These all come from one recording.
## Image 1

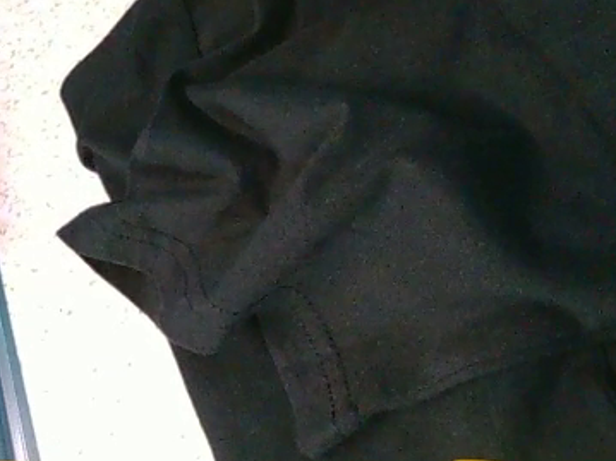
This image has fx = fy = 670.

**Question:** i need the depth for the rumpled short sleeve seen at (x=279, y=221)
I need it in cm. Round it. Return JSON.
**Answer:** {"result_cm": 22}

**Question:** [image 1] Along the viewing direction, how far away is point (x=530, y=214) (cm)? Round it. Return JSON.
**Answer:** {"result_cm": 20}

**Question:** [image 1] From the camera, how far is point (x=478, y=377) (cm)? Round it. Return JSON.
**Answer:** {"result_cm": 20}

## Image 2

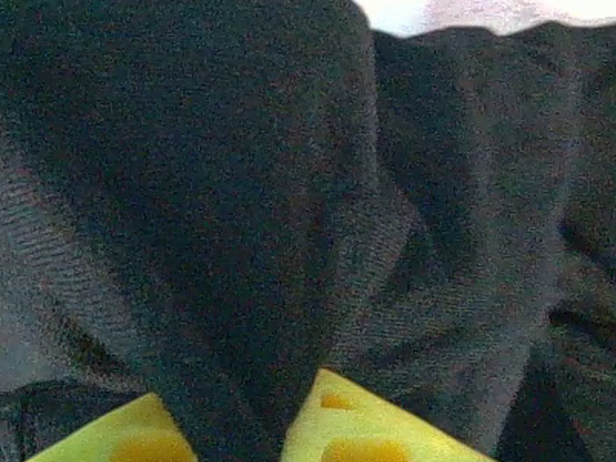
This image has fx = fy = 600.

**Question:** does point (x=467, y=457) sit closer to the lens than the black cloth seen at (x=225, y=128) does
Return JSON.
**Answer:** {"result": true}

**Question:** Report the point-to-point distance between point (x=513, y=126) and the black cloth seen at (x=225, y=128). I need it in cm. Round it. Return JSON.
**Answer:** {"result_cm": 18}

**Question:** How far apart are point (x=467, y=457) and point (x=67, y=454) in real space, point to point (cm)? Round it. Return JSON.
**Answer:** {"result_cm": 4}

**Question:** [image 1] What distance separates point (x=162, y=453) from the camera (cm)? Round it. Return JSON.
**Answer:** {"result_cm": 24}

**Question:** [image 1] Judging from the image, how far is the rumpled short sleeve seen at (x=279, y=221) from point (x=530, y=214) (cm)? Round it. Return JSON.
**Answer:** {"result_cm": 8}

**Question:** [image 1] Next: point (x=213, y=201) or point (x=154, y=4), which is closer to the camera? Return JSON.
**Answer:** {"result": "point (x=213, y=201)"}

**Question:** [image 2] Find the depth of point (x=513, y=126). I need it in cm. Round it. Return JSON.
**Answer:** {"result_cm": 25}

